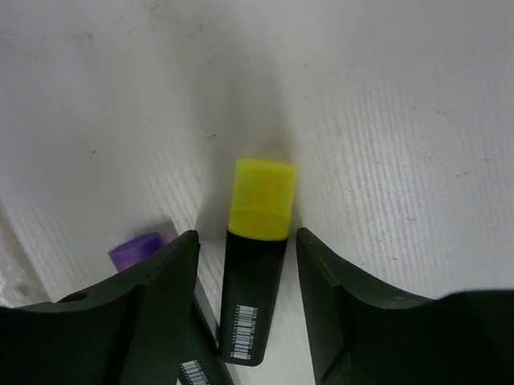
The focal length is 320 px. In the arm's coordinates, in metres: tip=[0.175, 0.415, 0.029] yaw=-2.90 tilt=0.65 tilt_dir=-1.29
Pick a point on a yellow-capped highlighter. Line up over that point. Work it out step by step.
Yellow-capped highlighter: at (263, 196)
Spot straight below the gripper: (247, 235)
Error right in the picture ≈ 0.008 m
Error up in the picture ≈ 0.022 m
Picture right, in the arm's axes = (cos(yaw), sin(yaw)) = (cos(-2.90), sin(-2.90)) = (-0.971, -0.239)
Picture up, in the arm's axes = (-sin(yaw), cos(yaw)) = (0.239, -0.971)
Move = error right * picture right + error up * picture up = 0.008 * (-0.971, -0.239) + 0.022 * (0.239, -0.971) = (-0.003, -0.023) m
New position = tip + move = (0.175, 0.415) + (-0.003, -0.023) = (0.172, 0.392) m
Distance to move = sqrt((-0.003)^2 + (-0.023)^2) = 0.023 m
Lined up already (within 0.02 m)? 0.023 >= 0.02, so no
